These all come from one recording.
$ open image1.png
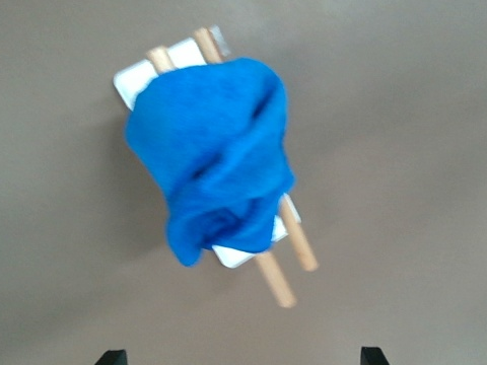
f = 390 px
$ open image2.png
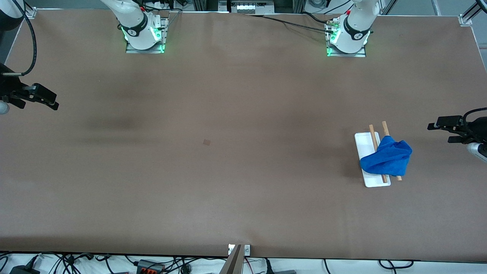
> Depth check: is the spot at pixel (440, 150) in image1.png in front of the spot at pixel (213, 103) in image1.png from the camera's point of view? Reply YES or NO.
NO
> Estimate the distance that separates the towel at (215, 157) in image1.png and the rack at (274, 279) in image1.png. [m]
0.136 m
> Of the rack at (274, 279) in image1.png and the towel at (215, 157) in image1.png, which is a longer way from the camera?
The rack
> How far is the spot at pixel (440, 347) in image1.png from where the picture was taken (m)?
0.596 m
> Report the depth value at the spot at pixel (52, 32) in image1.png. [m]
0.372 m
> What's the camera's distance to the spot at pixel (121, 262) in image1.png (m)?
0.426 m
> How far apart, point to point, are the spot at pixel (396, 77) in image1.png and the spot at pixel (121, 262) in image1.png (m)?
0.389 m
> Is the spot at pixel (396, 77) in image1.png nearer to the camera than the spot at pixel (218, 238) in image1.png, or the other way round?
The spot at pixel (218, 238) in image1.png
